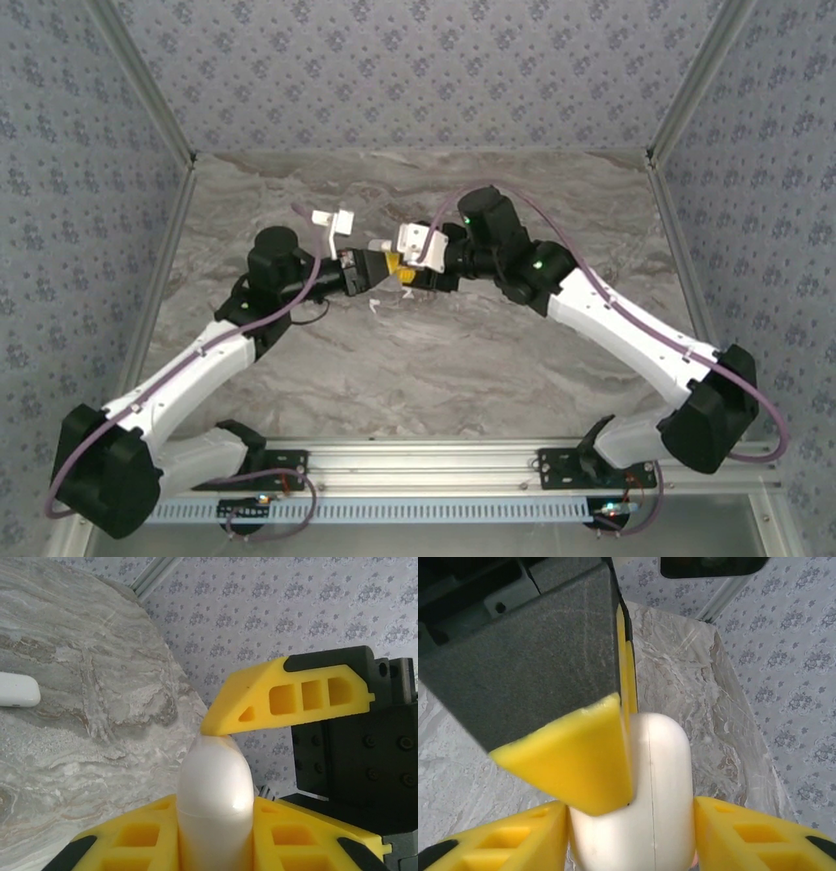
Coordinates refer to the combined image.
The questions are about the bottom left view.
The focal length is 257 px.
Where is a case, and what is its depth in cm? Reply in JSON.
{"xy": [215, 793], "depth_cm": 6.9}
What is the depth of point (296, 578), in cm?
66.5
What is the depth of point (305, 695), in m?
0.102
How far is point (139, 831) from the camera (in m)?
0.071
